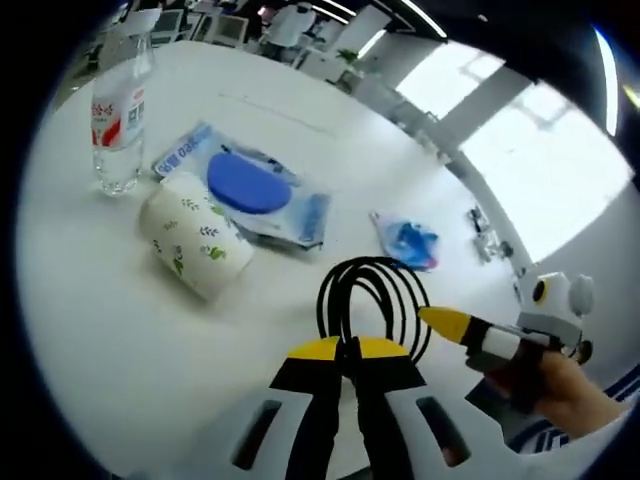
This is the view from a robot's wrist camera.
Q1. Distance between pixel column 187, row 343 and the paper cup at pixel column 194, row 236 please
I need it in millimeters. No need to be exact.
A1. Approximately 84 mm.

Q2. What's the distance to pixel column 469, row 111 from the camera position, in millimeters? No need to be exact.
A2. Maybe 2143 mm.

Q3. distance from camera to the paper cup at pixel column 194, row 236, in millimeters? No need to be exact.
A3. About 110 mm from the camera.

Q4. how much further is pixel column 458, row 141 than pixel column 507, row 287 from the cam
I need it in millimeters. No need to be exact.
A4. By about 1493 mm.

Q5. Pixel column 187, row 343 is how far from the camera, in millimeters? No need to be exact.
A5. Somewhere near 117 mm.

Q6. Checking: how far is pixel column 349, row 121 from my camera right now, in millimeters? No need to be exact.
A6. About 583 mm.

